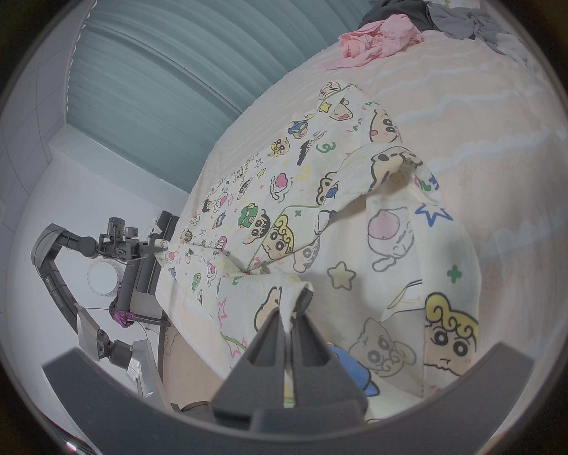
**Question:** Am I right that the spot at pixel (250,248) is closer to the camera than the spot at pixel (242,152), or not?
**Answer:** Yes

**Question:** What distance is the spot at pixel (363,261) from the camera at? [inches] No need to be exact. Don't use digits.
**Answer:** Four inches

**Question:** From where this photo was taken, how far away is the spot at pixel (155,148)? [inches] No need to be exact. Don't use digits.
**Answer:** Fifty-seven inches

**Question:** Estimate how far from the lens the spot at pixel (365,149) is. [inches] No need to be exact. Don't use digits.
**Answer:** Five inches

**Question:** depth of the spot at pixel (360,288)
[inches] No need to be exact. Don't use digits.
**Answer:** Four inches

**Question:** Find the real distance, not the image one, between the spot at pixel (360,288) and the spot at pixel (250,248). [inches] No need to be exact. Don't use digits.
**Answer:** Six inches

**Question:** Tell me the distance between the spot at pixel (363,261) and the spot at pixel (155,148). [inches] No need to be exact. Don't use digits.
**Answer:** Ninety-four inches

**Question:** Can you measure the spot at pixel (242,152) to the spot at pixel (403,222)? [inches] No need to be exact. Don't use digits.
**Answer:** Twenty inches

